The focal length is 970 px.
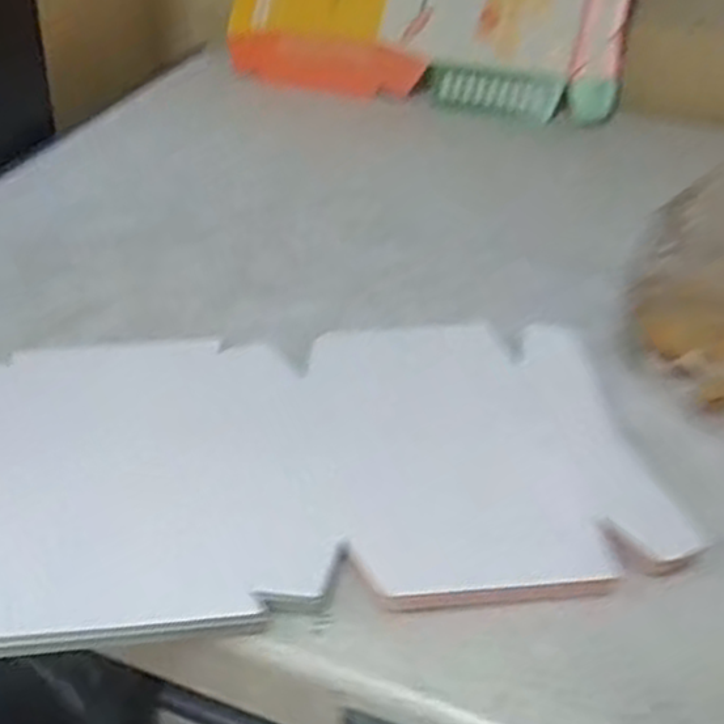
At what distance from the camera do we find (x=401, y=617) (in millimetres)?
374

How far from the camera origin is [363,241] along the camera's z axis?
642 millimetres

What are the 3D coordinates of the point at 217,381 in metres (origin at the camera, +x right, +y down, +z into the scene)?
(-0.071, 0.010, 0.471)

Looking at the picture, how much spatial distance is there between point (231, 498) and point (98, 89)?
674 millimetres

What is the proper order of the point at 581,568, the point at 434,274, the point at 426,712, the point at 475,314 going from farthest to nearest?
the point at 434,274 → the point at 475,314 → the point at 581,568 → the point at 426,712

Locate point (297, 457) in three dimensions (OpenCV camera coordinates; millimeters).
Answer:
(-30, 44, 442)

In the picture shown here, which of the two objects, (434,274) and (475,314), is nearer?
(475,314)

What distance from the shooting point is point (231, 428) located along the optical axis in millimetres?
448

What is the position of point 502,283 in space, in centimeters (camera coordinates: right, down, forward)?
(7.9, -4.4, 57.6)

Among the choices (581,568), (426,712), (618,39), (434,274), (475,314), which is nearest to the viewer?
(426,712)

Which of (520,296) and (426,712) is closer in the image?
(426,712)

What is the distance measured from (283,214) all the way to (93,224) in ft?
0.411

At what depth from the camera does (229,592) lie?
371 mm

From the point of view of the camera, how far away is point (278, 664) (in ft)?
1.218

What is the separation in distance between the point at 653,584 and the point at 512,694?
82 mm

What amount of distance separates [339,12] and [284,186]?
233 mm

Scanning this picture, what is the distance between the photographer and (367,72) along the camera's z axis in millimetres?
829

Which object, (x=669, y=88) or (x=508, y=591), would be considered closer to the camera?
(x=508, y=591)

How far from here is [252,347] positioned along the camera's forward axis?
0.494 metres

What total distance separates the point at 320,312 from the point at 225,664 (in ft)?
0.712

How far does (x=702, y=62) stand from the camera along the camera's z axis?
0.807 m

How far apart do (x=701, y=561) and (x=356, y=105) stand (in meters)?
0.515

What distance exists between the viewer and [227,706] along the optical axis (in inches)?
15.43
